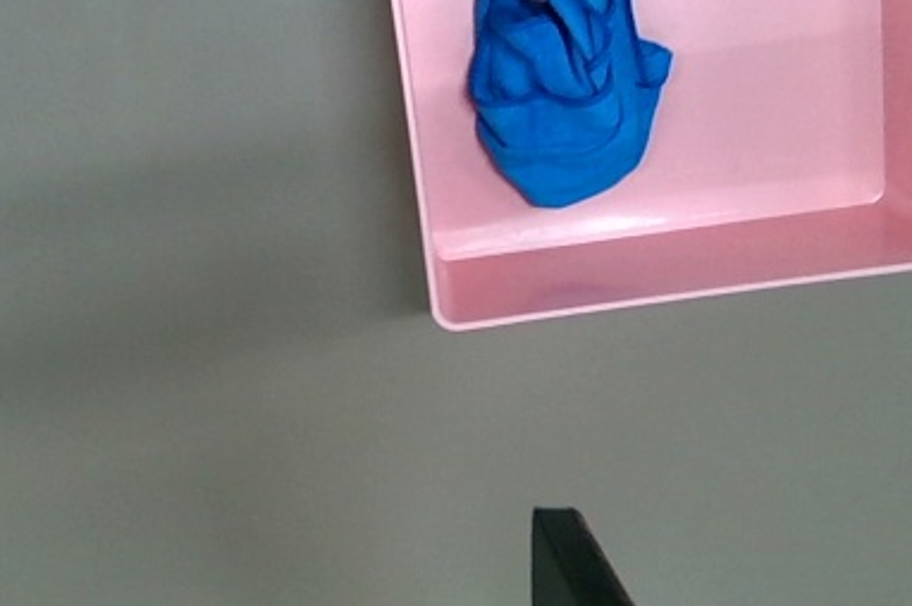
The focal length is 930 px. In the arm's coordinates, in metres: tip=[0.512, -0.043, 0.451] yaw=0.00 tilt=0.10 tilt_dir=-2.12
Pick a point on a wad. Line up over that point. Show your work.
Wad: pixel (564, 82)
Going straight down, the gripper lands at: (332, 144)
Offset right in the picture ≈ 0.142 m
Offset up in the picture ≈ 0.043 m
Picture right, in the arm's axes = (cos(yaw), sin(yaw)) = (cos(0.00), sin(0.00)) = (1.000, 0.000)
Picture up, in the arm's axes = (-sin(yaw), cos(yaw)) = (0.000, 1.000)
Move = offset right * picture right + offset up * picture up = 0.142 * (1.000, 0.000) + 0.043 * (0.000, 1.000) = (0.142, 0.043) m
New position = tip + move = (0.512, -0.043) + (0.142, 0.043) = (0.654, 0.000) m
Distance to move = sqrt(0.142^2 + 0.043^2) = 0.148 m
Already lined up (within 0.02 m)? 0.148 >= 0.02, so no
